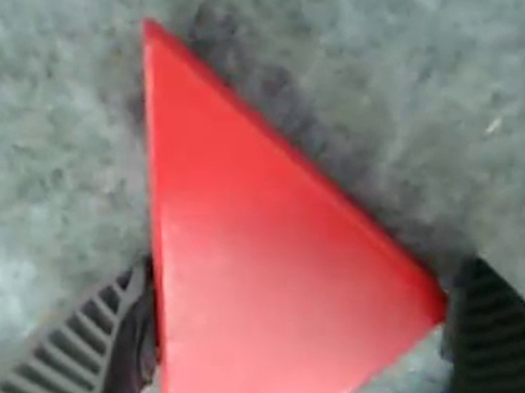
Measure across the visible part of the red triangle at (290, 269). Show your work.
Physical size ≈ 4.1 cm
Edges: (157, 276), (416, 264)
Apparent size = √((416 − 157)² + (276 − 264)²) = 259 px
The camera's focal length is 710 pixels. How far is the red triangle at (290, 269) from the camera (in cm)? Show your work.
Depth = focal length × physical size ÷ apparent size = 710 × 4.1 ÷ 259 = 11.2 cm
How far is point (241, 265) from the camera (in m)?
0.109
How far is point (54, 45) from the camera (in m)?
0.099
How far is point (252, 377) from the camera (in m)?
0.118
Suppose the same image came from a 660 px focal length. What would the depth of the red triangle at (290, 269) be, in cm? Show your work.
Depth = focal length × physical size ÷ apparent size = 660 × 4.1 ÷ 259 = 10.4 cm
